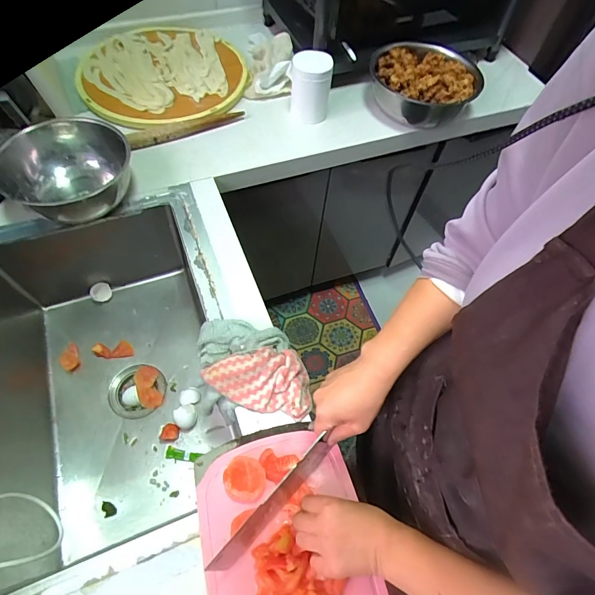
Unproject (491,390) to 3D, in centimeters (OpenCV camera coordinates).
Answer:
(13.2, 6.3, 25.7)

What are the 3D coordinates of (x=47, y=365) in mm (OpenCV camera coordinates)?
(-506, 138, 765)

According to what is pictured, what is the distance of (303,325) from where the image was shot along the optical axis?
4.734 feet

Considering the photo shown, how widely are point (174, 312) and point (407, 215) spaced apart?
0.813 metres

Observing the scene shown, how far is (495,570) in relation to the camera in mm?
327

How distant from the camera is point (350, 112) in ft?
2.878

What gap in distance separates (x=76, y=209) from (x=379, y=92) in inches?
27.35

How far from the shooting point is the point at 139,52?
0.929 metres

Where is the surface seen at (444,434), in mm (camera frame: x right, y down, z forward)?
(138, 129, 355)

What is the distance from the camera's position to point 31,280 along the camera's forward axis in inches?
30.75

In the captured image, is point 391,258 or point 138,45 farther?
point 391,258

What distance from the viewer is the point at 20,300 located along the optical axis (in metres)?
0.768

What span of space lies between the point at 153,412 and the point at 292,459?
0.369 meters

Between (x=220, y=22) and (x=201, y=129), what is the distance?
360 mm

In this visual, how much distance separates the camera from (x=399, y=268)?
1551mm

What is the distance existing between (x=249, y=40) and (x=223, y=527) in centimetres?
112.3

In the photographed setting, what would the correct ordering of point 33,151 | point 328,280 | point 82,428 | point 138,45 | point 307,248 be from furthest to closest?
point 328,280
point 307,248
point 138,45
point 82,428
point 33,151

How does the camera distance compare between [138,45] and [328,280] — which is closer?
[138,45]

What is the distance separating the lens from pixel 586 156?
0.207 metres

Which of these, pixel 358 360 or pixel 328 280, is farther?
pixel 328 280

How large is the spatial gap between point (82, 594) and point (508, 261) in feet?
1.866

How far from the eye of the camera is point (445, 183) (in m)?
1.171

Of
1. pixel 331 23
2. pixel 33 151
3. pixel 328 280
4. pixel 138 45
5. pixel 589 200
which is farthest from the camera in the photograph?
pixel 328 280
